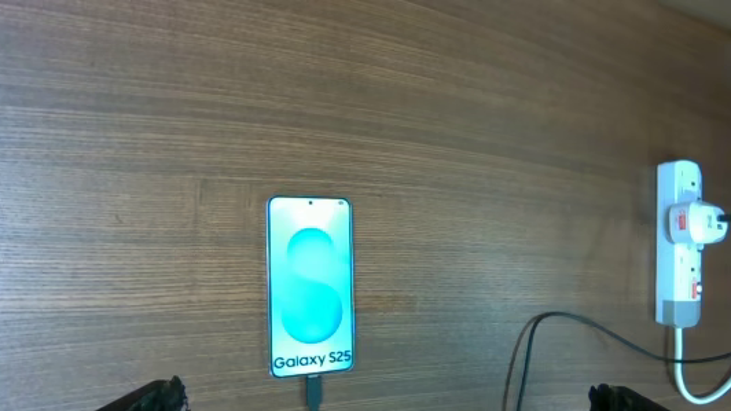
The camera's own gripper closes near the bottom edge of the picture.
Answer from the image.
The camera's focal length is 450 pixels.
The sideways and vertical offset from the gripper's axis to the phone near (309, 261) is 0.070 metres to the left and 0.099 metres down.
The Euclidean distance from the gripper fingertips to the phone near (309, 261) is 0.282 metres.
